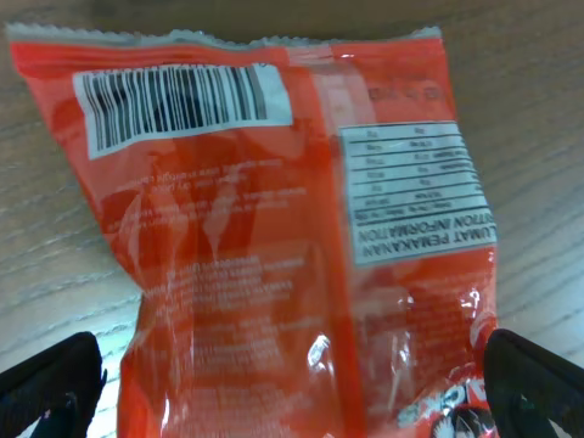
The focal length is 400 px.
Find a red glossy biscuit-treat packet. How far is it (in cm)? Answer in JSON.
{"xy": [269, 158], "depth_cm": 8.4}
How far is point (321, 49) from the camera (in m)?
0.099
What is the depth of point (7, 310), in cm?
11.6
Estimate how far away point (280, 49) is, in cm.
9.8
